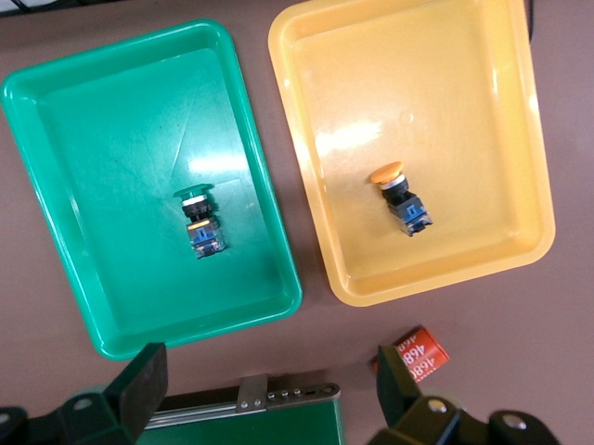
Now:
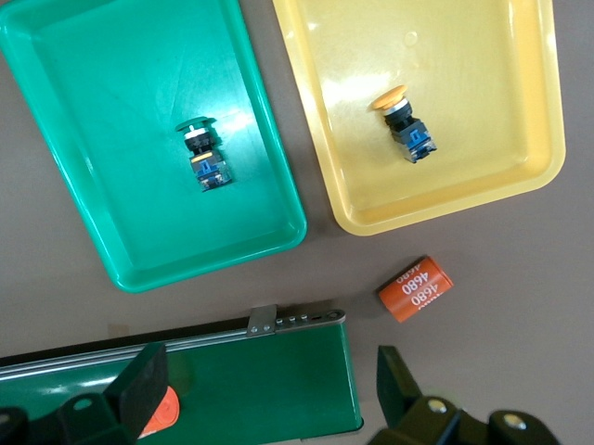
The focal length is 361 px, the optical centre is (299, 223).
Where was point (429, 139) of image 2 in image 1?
[425, 214]
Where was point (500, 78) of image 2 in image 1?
[491, 157]
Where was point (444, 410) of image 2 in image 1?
on the gripper
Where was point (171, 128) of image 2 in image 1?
[169, 193]
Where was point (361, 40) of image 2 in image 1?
[359, 117]
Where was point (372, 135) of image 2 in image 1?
[369, 206]
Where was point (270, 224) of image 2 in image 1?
[264, 291]
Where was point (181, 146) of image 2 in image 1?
[178, 210]
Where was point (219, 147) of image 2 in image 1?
[216, 213]
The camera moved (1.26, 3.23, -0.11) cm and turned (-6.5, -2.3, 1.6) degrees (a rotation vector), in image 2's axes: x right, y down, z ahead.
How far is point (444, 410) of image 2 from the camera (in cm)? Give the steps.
Match in image 1: it moves with the camera, so can't triangulate
Depth by eye ≈ 10.1 cm
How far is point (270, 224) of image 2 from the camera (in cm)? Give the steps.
Match in image 1: (264, 291)
Lens distortion: small
Without the rotation = (264, 291) rotated by (6.5, 2.3, -1.6) degrees = (280, 250)
Parallax in y = 250 - 224 = 26 px
Pixels from centre = 250 - 223 = 27 px
Depth = (focal length · move down - pixels from centre · move ahead) / parallax = (361 · 3.23 - 27 · (-0.11)) / 26 = (1166.03 - (-2.97)) / 26 = 1169 / 26 = 45.0 cm
